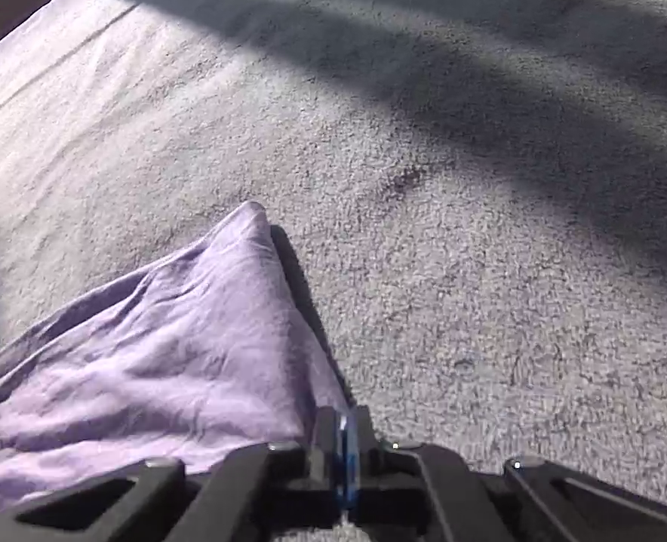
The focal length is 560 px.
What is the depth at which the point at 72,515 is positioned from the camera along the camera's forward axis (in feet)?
0.230

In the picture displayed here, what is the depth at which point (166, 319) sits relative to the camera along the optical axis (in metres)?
0.233

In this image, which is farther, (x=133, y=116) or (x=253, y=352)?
(x=133, y=116)

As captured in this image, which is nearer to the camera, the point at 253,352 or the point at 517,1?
the point at 253,352

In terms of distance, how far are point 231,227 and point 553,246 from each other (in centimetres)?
13.9

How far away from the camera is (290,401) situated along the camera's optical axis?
16.5cm

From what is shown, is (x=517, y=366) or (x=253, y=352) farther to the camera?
(x=253, y=352)

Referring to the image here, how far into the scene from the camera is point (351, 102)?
275 millimetres

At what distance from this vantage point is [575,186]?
187 mm

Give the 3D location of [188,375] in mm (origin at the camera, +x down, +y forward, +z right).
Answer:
(40, 207, -55)

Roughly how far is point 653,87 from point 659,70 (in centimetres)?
1.4

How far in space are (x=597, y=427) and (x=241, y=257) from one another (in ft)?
0.494

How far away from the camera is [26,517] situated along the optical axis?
0.065m

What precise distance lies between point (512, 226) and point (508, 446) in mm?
80

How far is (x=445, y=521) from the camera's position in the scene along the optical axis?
2.70 inches

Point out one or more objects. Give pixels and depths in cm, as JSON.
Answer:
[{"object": "purple trousers", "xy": [164, 364], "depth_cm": 21.6}]

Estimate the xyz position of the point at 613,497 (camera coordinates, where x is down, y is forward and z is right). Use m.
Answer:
(0.033, 0.070, 0.041)

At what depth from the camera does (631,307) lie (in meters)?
0.150
